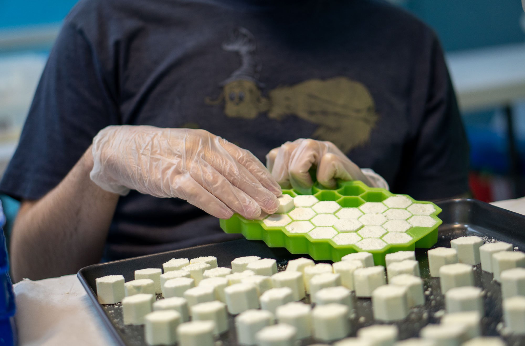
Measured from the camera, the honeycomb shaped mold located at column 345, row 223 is 658 mm away.
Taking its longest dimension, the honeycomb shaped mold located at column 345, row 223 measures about 196 mm.
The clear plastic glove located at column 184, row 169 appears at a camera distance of 692 mm.
